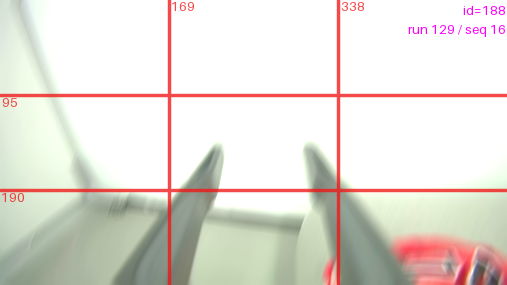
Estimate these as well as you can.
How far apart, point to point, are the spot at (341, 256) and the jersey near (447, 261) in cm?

They're about 22.5 centimeters apart.

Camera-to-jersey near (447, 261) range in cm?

Around 19.5 centimeters.

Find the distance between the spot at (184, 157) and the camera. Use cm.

Somewhere near 73.4 centimeters.

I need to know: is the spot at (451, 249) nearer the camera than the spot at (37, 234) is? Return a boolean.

True

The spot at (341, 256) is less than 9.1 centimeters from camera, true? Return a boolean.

True

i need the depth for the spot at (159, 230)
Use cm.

It's roughly 6.6 centimeters from the lens.

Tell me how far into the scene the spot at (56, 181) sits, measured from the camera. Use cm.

Roughly 75.0 centimeters from the viewpoint.

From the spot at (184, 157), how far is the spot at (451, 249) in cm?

approx 71.7 centimeters

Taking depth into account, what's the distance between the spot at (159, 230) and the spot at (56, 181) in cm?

Around 101.9 centimeters.

